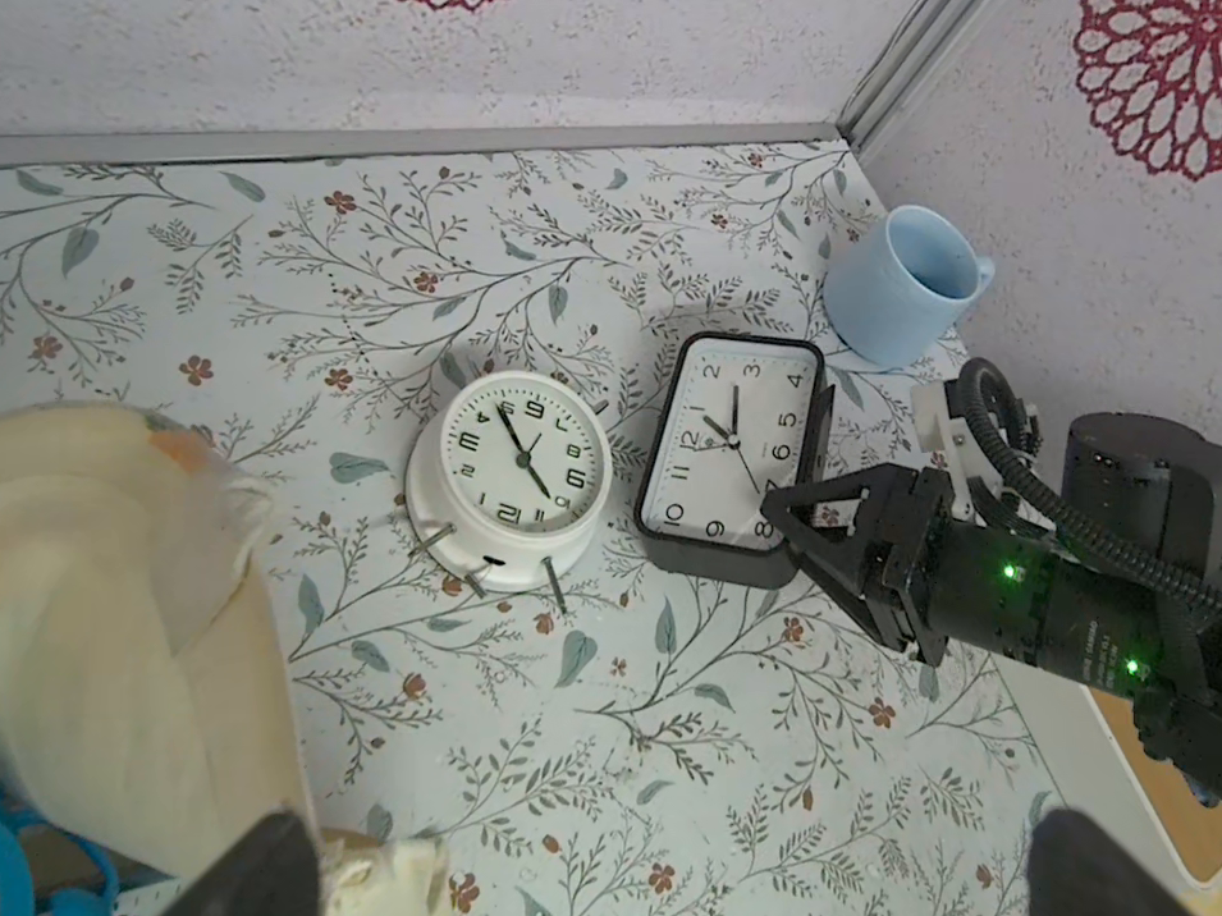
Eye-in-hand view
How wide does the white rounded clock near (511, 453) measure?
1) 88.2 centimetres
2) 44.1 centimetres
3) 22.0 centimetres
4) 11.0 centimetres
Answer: 4)
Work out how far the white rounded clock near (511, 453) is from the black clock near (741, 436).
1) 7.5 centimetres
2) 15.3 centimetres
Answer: 2)
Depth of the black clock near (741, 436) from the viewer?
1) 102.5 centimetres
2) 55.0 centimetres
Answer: 2)
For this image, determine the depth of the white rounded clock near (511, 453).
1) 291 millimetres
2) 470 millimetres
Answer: 2)
